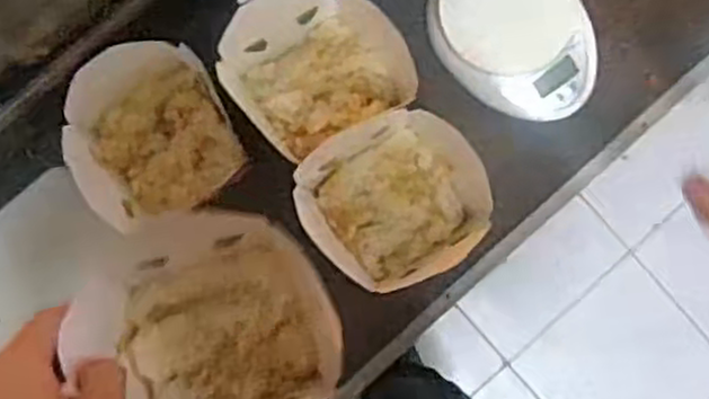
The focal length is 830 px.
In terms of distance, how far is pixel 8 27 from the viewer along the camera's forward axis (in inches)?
22.90

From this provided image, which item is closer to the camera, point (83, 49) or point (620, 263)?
point (83, 49)

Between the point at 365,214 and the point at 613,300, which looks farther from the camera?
the point at 613,300

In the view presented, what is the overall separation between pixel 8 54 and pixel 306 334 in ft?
0.95

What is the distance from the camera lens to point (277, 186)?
23.53 inches

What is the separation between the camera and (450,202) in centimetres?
65.3

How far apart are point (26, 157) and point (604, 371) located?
111.3 cm

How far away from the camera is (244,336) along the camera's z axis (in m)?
0.51

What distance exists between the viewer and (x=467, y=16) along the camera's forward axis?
2.183 feet

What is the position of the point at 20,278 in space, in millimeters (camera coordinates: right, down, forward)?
(-267, 64, 679)

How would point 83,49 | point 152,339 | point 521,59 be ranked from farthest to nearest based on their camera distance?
point 521,59 → point 83,49 → point 152,339

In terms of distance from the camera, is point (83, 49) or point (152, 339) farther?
point (83, 49)

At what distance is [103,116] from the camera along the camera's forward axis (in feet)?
2.12

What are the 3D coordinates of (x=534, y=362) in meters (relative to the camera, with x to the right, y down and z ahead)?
(0.322, 0.290, 1.462)

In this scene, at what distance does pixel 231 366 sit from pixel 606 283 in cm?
105.7

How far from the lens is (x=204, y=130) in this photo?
66.9 cm

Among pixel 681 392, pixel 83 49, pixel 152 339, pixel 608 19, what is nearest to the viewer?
pixel 152 339

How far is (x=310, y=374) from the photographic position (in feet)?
1.65

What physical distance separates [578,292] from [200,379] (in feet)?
3.47

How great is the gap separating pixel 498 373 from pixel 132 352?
3.496 ft

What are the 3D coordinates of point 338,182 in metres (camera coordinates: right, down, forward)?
(-0.012, -0.014, 0.653)

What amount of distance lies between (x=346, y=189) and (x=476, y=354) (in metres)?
0.89

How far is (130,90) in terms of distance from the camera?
2.131ft
